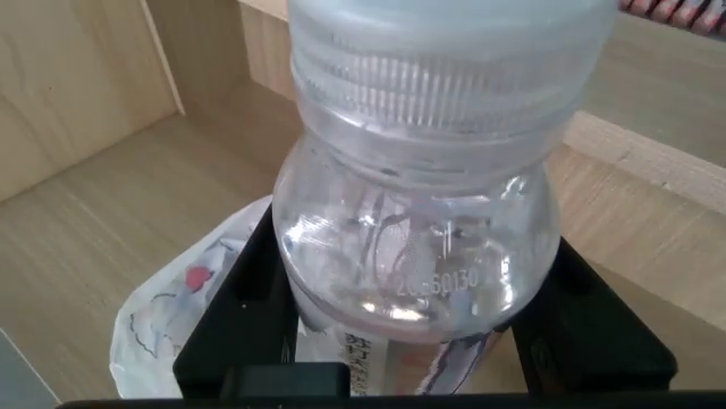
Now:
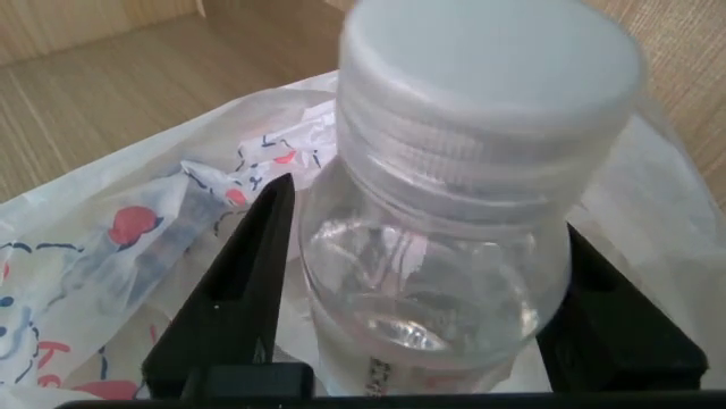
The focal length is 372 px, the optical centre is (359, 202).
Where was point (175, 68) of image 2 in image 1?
[174, 161]
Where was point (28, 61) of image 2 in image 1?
[63, 167]
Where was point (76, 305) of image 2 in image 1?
[179, 322]
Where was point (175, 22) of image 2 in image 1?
[163, 121]
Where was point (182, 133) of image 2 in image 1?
[218, 225]
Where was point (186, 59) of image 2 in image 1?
[180, 153]
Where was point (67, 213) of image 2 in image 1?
[168, 276]
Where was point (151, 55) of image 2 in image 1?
[153, 151]
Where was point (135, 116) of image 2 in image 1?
[157, 201]
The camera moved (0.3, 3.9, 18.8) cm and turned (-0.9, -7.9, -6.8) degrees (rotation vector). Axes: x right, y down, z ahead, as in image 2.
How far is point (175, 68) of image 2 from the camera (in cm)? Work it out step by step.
In image 1: (174, 161)
Lens distortion: small
Without the rotation = (174, 161) rotated by (0.9, 7.9, 6.8) degrees = (240, 140)
Shift in y = 140 - 68 = 72 px
Pixels from centre = 140 - 202 = -62 px
Depth = (focal length * move down - pixels from centre * move ahead) / shift = (372 * 3.9 - (-62) * 18.8) / 72 = (1450.8 - (-1165.6)) / 72 = 2616.4 / 72 = 36.3 cm
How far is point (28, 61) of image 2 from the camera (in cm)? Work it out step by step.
In image 1: (63, 167)
Lens distortion: small
Without the rotation = (63, 167) rotated by (0.9, 7.9, 6.8) degrees = (144, 136)
Shift in x = 144 - 28 = 116 px
Pixels from centre = 144 - 359 = -215 px
Depth = (focal length * move right - pixels from centre * move ahead) / shift = (372 * 0.3 - (-215) * 18.8) / 116 = (111.6 - (-4042)) / 116 = 4153.6 / 116 = 35.8 cm
